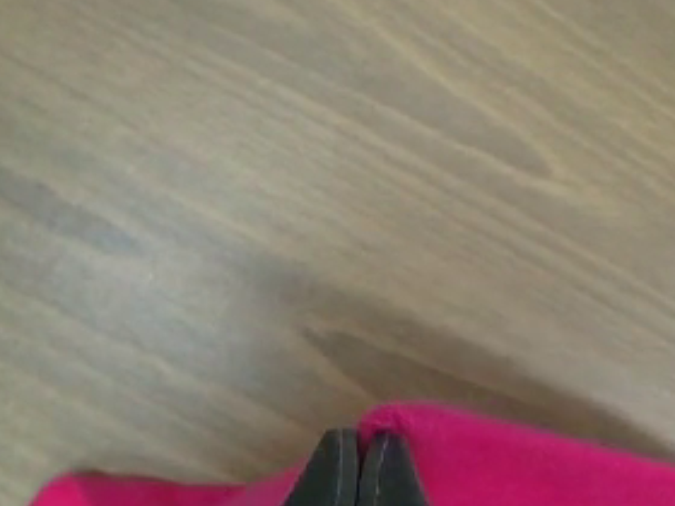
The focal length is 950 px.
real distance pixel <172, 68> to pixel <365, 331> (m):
0.09
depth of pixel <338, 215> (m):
0.26
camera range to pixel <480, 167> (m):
0.27
